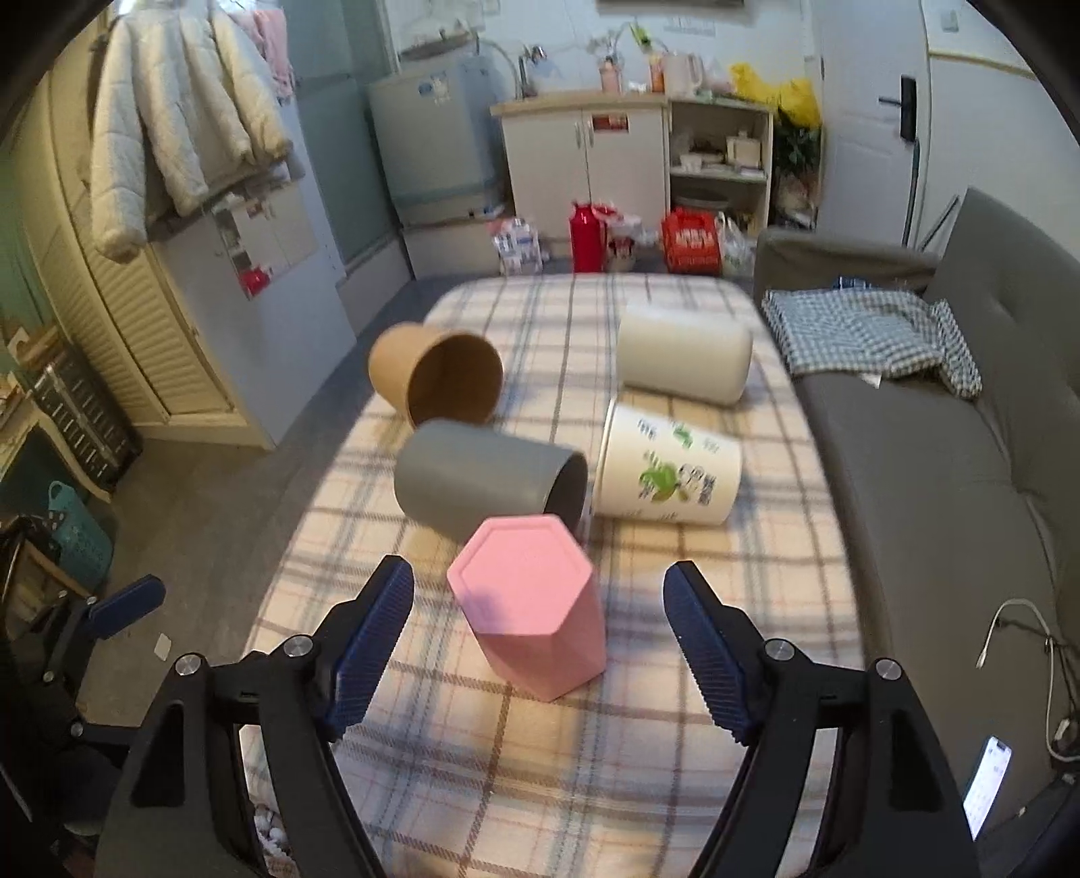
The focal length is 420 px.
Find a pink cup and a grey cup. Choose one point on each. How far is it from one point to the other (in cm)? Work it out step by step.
Pink cup: at (530, 611), depth: about 13.4 cm
Grey cup: at (487, 483), depth: about 20.7 cm
Offset across the image: about 4.5 cm
Depth offset = 20.7 - 13.4 = 7.3 cm
Distance = sqrt(offset across the image^2 + depth offset^2) = sqrt(4.5^2 + 7.3^2) = 8.6 cm
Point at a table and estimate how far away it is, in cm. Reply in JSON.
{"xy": [775, 608], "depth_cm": 20.3}
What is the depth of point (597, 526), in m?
0.26
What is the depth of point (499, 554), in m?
0.15
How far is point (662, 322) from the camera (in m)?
0.29
